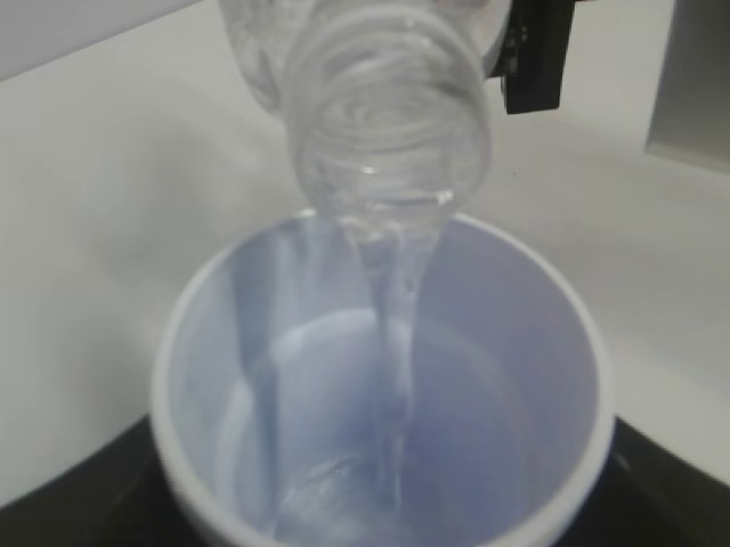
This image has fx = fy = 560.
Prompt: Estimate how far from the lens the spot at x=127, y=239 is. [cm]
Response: 28.5cm

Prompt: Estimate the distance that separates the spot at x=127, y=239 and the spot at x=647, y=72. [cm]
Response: 36.2cm

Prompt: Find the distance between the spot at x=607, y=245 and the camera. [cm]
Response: 28.9cm

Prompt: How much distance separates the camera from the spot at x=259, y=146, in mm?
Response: 338mm

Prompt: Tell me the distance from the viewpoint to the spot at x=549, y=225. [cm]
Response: 29.8cm

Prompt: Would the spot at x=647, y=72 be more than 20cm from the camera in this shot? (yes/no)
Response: yes

